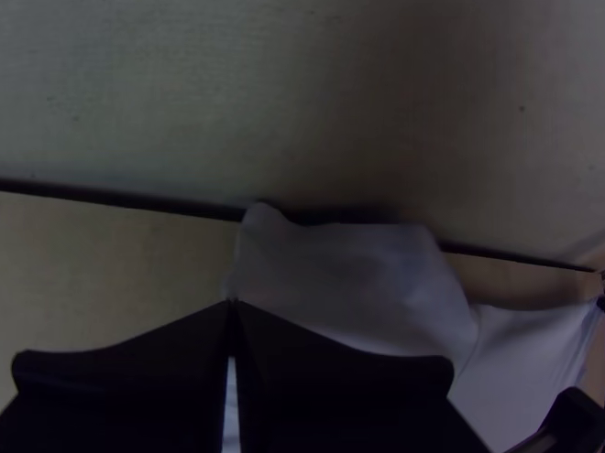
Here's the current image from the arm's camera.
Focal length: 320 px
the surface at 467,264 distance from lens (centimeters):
30
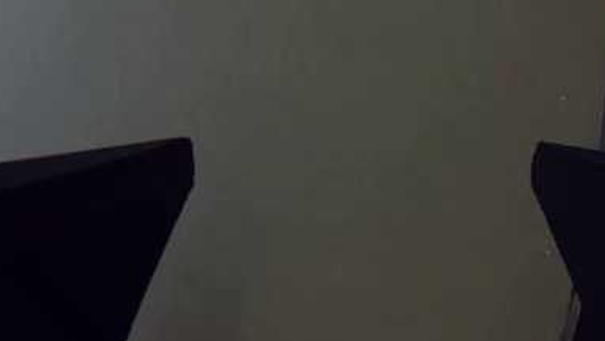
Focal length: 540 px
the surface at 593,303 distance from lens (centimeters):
8
